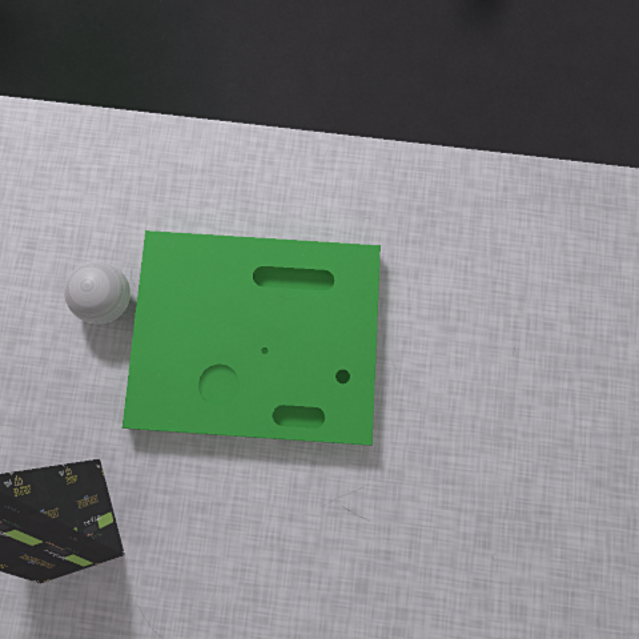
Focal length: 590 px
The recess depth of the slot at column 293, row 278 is 1 cm.
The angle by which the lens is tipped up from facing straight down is 11 deg.
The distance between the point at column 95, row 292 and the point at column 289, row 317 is 12 cm.
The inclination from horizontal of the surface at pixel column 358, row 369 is 0 deg.
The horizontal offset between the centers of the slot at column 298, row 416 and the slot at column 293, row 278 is 9 cm.
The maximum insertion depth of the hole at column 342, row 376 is 1 cm.
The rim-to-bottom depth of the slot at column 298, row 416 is 1 cm.
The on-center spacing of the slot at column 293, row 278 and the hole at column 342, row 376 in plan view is 7 cm.
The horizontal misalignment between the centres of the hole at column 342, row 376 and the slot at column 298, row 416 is 4 cm.
